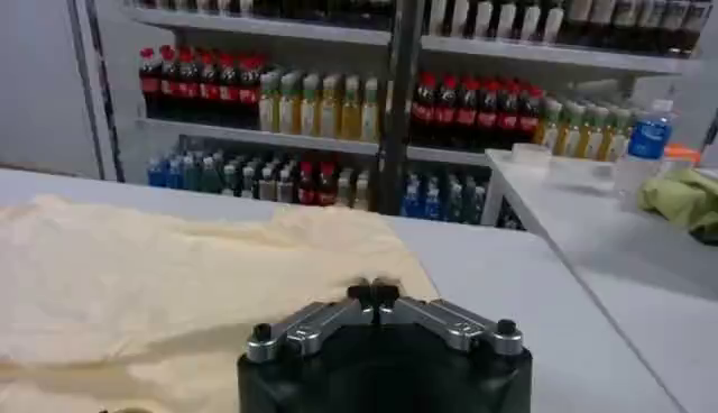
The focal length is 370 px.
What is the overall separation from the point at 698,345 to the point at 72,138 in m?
2.643

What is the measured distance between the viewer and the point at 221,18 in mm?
1203

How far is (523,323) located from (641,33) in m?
1.270

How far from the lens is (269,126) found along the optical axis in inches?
52.41

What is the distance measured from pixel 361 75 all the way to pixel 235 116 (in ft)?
1.806

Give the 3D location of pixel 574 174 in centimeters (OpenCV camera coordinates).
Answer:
(54.5, -10.1, 95.1)

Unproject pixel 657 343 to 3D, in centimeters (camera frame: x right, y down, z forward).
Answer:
(29.8, 13.1, 37.1)

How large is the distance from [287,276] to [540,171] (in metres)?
0.776

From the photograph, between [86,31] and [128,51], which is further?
[86,31]

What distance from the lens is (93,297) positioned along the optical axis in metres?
0.356

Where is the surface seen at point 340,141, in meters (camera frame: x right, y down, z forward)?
(-0.081, -0.251, 1.304)

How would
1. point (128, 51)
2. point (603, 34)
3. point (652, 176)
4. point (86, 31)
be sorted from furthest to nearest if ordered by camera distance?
1. point (86, 31)
2. point (128, 51)
3. point (603, 34)
4. point (652, 176)

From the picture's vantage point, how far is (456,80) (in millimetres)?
1259

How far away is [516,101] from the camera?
124.7 cm

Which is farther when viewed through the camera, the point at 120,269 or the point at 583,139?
the point at 583,139

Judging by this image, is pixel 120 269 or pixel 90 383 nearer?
pixel 90 383

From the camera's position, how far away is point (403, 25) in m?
1.080

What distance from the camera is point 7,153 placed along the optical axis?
210.6 centimetres

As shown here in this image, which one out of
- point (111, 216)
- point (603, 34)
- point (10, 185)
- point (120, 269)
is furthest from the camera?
point (603, 34)

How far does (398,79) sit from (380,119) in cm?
20.1

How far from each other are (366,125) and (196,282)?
100.4 cm

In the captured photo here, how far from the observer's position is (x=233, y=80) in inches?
50.92

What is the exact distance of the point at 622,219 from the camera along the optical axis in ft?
2.252
